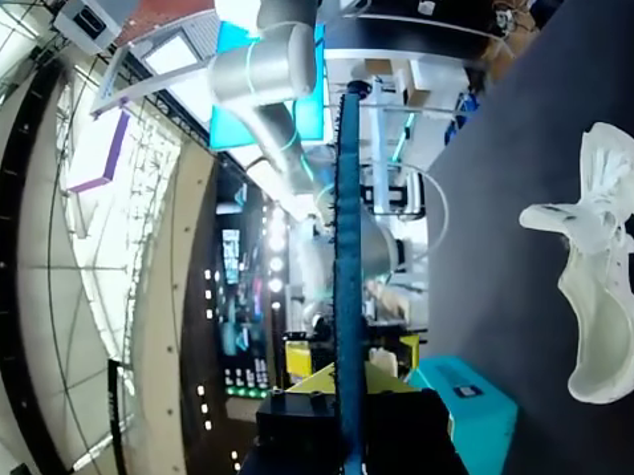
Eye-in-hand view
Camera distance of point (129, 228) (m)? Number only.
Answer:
4.568
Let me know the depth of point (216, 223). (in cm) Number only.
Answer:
640.1
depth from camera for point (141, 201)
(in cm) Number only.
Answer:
474.3
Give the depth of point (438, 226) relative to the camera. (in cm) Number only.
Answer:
89.8
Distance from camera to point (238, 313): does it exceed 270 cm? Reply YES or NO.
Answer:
YES
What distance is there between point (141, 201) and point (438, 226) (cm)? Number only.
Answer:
553.0
